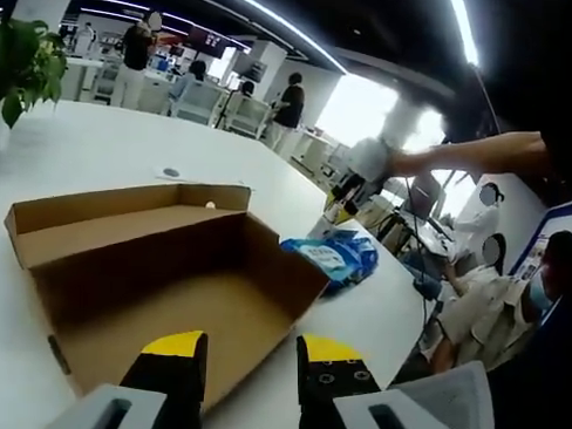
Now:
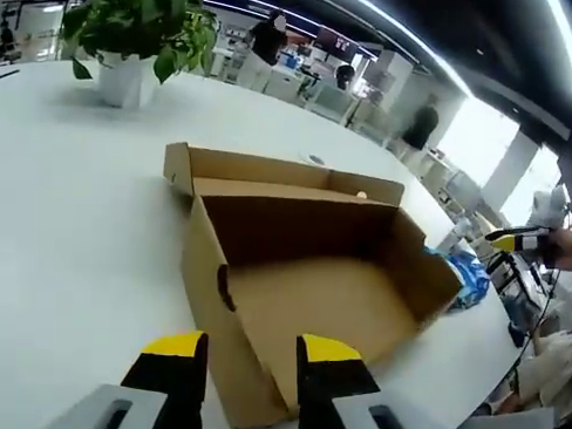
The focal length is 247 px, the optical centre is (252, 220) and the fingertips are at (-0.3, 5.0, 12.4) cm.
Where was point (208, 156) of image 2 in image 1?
[41, 208]
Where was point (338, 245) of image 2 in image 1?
[194, 264]
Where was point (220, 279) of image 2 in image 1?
[53, 347]
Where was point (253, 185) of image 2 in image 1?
[94, 225]
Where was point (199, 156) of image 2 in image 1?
[32, 211]
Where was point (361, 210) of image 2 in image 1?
[207, 226]
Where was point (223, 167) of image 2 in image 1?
[59, 215]
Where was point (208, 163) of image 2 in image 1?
[41, 216]
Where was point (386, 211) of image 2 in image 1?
[234, 219]
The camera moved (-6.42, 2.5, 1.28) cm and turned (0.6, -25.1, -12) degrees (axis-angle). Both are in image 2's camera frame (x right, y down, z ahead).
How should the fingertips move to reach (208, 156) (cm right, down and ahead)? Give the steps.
In image 1: (41, 208)
Lens distortion: too large to triangulate
Estimated depth ~ 31.4 cm
Right of the camera ~ -5.9 cm
Down from the camera ~ -8.5 cm
From the fingertips = (right, down, depth) - fingertips = (-5.9, -8.5, 31.4) - (-0.3, 5.0, 12.4) = (-5.6, -13.5, 19.0) cm
Between the fingers? no
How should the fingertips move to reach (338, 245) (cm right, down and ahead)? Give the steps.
In image 1: (194, 264)
Lens distortion: too large to triangulate
Estimated depth ~ 31.2 cm
Right of the camera ~ 11.3 cm
Down from the camera ~ 3.3 cm
From the fingertips = (right, down, depth) - fingertips = (11.3, 3.3, 31.2) - (-0.3, 5.0, 12.4) = (11.6, -1.7, 18.8) cm
Between the fingers? no
